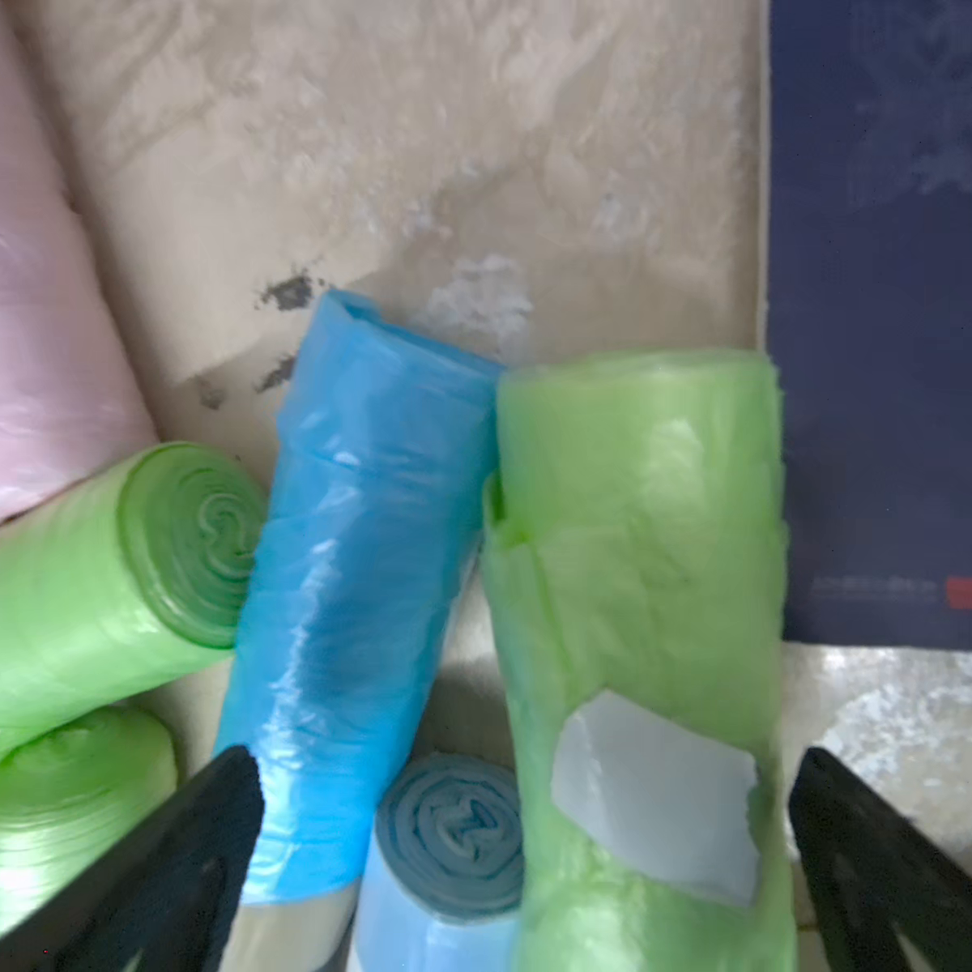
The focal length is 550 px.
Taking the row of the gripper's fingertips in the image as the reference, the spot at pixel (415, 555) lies above it.
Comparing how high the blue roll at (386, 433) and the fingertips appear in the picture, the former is higher.
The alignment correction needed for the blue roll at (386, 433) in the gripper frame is 2.9 cm left and 4.7 cm up.
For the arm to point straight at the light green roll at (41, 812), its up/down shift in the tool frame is 4.9 cm down.
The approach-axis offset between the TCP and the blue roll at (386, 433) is 3.9 cm.
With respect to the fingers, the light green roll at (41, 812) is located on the left.
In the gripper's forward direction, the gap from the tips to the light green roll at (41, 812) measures 2.9 cm.
